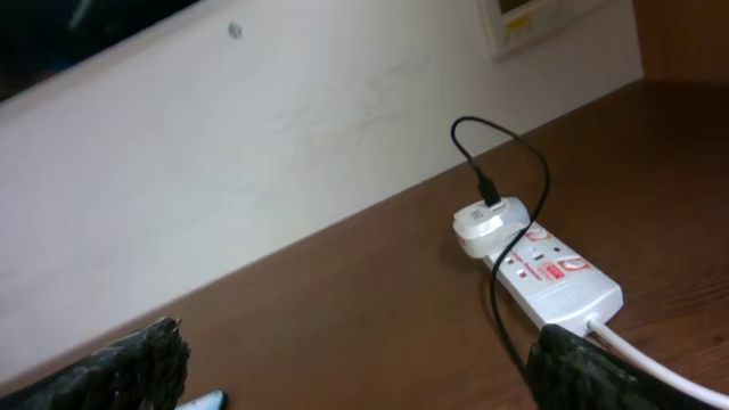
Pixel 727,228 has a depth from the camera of 0.304 meters.
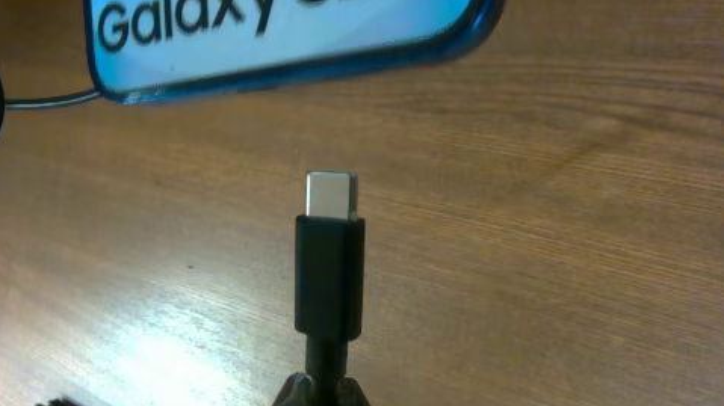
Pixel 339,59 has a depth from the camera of 0.070 meters.
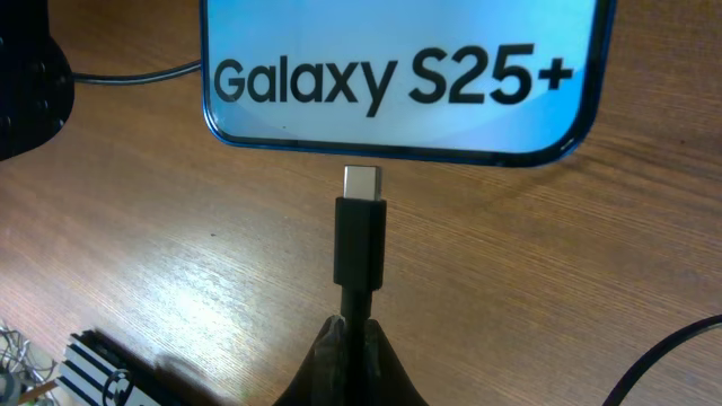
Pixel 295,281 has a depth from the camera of 0.340 meters.
